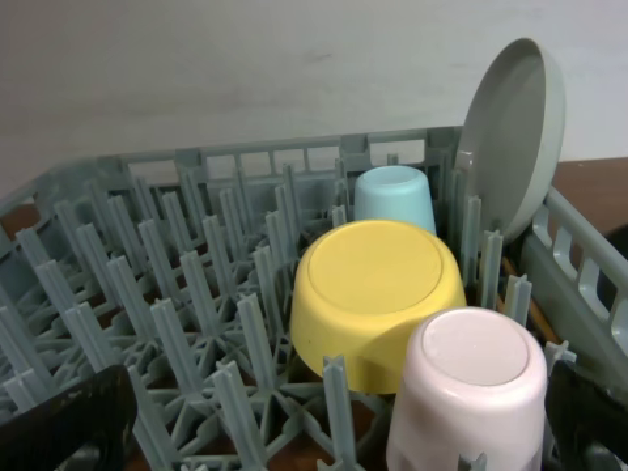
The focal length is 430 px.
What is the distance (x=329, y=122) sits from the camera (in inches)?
23.08

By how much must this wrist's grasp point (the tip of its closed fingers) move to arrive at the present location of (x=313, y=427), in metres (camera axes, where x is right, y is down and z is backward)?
(-0.006, 0.082, -0.162)

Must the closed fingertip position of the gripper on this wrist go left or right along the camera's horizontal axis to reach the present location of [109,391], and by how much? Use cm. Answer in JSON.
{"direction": "left", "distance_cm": 4.7}

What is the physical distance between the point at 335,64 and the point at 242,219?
241 millimetres

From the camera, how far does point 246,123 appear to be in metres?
0.596

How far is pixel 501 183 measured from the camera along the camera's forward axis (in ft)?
1.189

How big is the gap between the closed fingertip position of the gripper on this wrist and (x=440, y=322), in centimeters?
10.7

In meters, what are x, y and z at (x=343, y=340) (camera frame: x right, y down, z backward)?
(0.016, 0.057, -0.230)

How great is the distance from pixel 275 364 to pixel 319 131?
14.78 inches

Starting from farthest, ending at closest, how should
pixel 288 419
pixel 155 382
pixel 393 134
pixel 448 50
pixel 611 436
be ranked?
pixel 448 50
pixel 393 134
pixel 155 382
pixel 288 419
pixel 611 436

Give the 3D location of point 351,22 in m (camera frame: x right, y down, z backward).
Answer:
(0.047, -0.264, -0.524)

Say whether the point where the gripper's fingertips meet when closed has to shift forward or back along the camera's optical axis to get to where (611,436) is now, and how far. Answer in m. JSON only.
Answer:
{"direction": "back", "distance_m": 0.025}

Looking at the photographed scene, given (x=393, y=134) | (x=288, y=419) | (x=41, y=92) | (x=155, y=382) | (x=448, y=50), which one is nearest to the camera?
(x=288, y=419)

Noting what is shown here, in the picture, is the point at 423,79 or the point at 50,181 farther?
the point at 423,79

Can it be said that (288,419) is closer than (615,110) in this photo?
Yes

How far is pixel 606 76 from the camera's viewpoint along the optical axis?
52.4 cm

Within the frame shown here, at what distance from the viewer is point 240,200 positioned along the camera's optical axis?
47.5 cm

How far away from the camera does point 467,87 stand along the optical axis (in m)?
0.548

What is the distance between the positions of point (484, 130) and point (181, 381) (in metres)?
0.358

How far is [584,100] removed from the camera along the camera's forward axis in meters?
0.542

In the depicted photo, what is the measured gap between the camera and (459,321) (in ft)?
0.617

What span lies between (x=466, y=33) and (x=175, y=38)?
0.367 metres

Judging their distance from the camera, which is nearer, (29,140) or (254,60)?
(254,60)

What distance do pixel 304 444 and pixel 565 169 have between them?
0.504 metres

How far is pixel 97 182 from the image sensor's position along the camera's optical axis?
498 millimetres

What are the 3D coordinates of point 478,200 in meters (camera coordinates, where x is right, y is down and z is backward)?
(0.128, -0.027, -0.323)

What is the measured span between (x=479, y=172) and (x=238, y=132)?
33.7 centimetres
